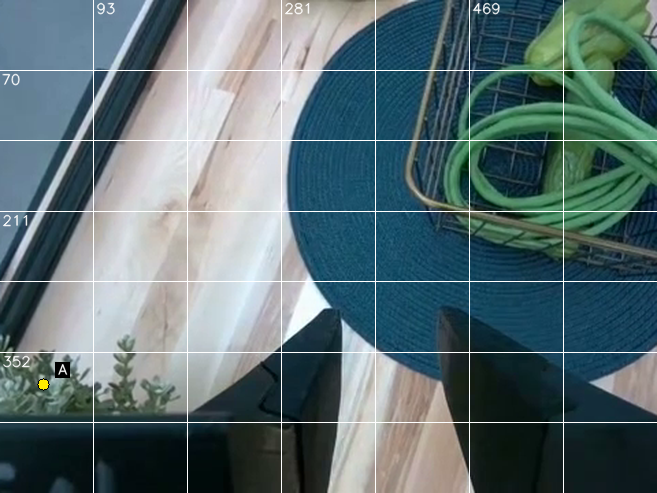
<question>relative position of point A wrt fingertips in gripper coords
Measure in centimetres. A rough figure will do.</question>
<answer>Left 16 centimeters, then down 8 centimeters, then forward 9 centimeters</answer>
